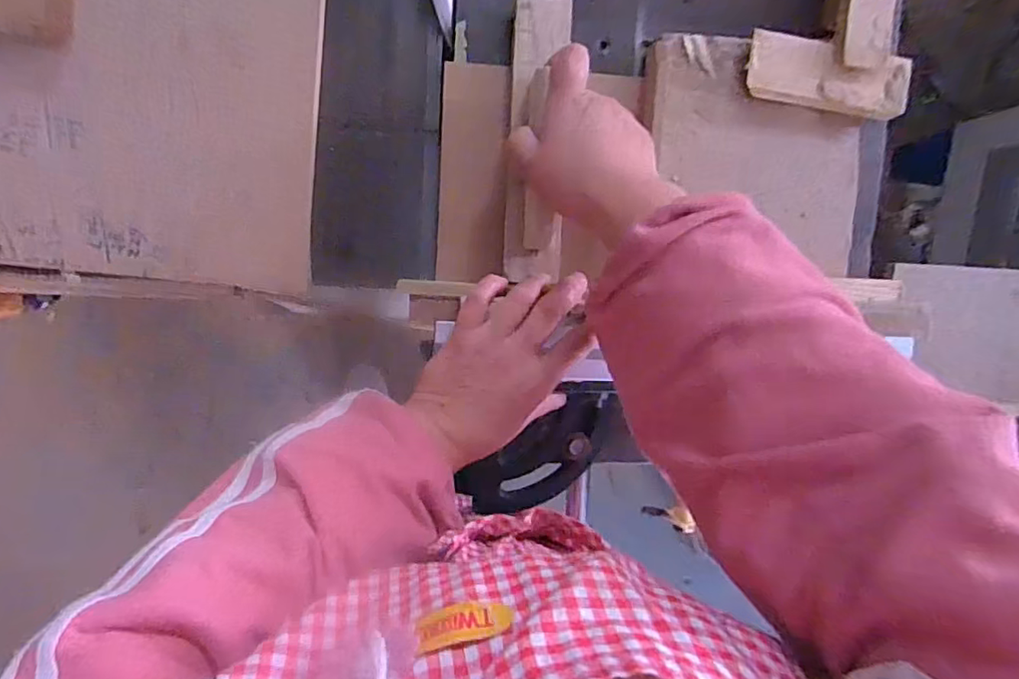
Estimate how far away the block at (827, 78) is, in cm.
42.0
